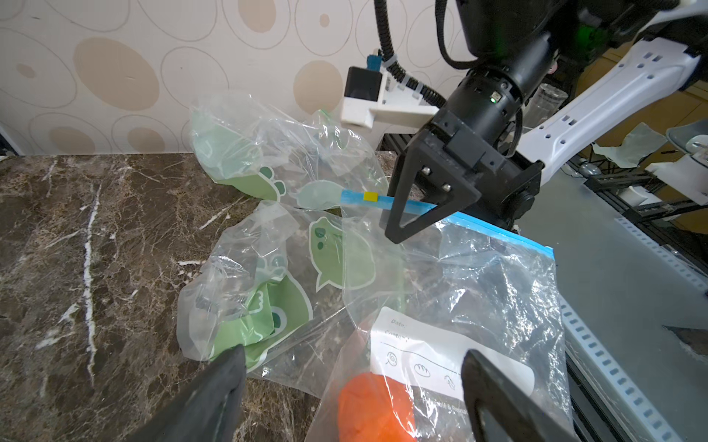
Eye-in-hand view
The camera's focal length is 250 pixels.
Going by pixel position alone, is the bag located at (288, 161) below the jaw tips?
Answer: no
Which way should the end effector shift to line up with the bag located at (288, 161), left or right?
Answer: left
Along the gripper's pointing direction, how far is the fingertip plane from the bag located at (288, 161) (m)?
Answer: 0.315
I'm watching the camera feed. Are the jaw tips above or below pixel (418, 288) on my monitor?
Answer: below
